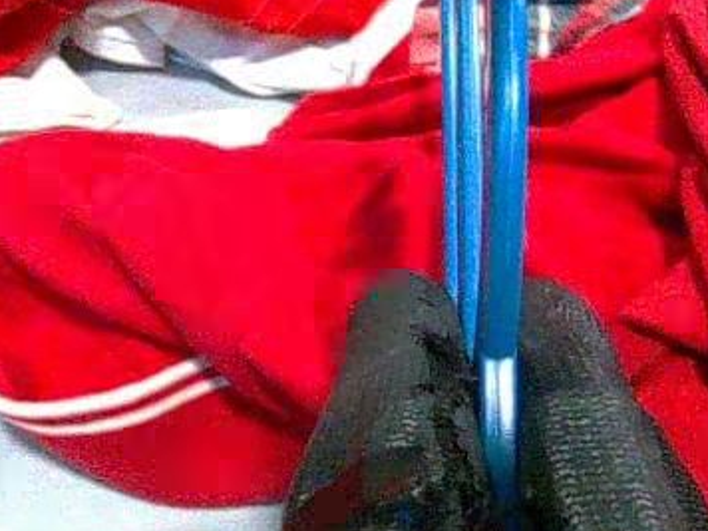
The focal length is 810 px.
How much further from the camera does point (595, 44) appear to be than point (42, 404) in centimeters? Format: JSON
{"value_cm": 6.2}
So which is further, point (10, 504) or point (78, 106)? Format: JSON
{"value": "point (78, 106)"}
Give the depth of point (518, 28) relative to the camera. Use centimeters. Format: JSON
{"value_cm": 6.5}
